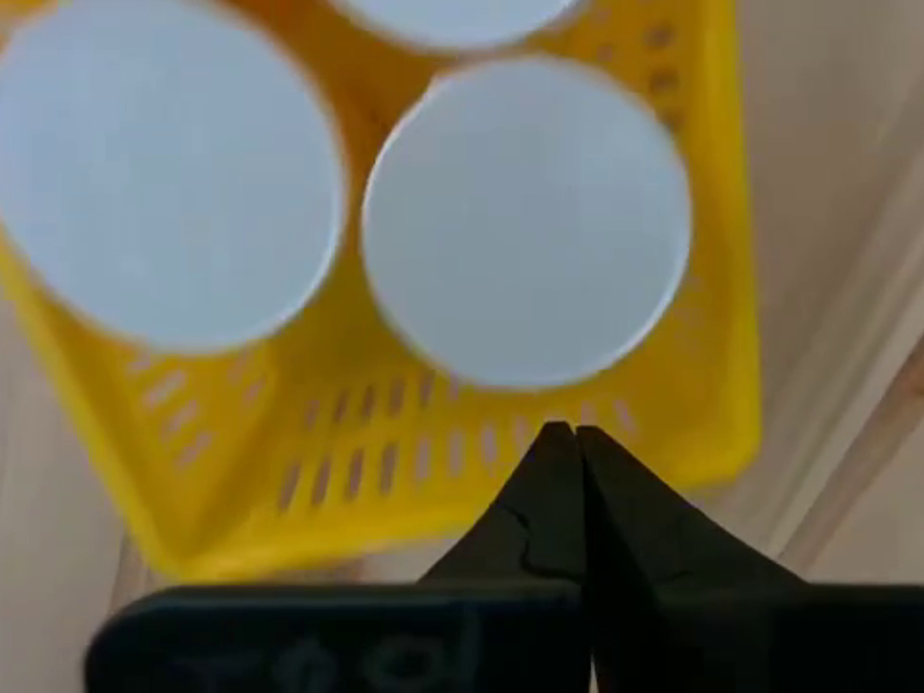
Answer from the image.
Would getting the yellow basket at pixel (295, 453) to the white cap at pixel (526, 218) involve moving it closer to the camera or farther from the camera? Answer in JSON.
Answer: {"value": "closer"}
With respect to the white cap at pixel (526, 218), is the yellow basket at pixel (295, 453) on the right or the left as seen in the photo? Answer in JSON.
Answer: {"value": "left"}
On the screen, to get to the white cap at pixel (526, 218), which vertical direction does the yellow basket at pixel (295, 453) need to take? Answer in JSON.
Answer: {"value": "up"}
